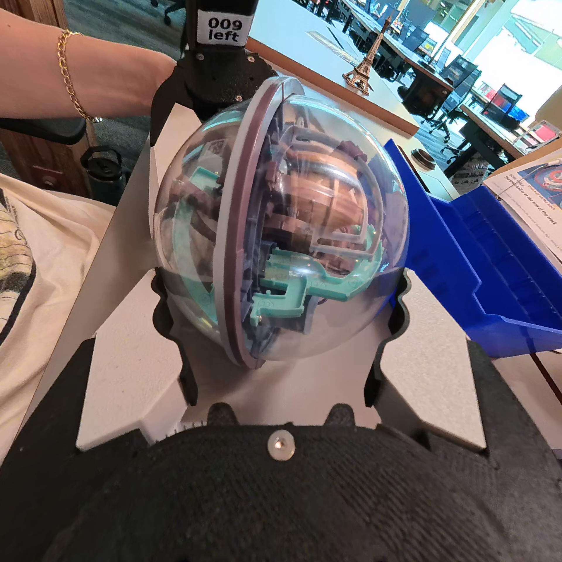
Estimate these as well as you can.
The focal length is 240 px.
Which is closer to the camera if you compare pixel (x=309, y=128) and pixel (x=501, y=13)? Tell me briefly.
Pixel (x=309, y=128).
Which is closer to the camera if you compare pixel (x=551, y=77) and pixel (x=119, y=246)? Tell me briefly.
Pixel (x=119, y=246).
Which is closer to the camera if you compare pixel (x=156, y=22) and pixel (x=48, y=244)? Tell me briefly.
Pixel (x=48, y=244).
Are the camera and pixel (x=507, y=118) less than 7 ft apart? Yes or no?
no
